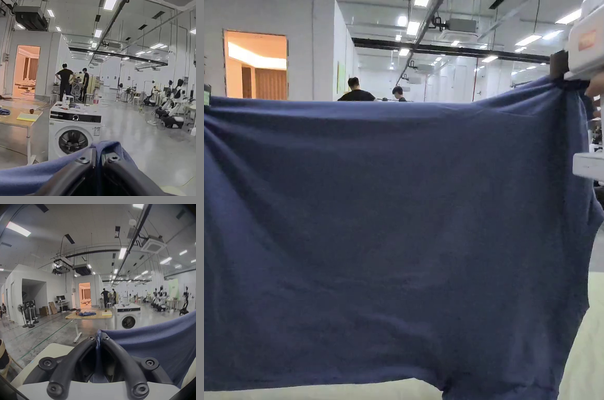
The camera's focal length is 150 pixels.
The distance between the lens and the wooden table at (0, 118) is 135 cm.
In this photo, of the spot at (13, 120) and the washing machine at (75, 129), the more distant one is the washing machine at (75, 129).
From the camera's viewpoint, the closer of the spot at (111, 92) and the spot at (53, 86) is the spot at (53, 86).
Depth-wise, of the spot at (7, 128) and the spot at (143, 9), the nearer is the spot at (7, 128).
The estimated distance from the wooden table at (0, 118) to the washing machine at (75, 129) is 83 cm.
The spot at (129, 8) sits 688 cm from the camera.
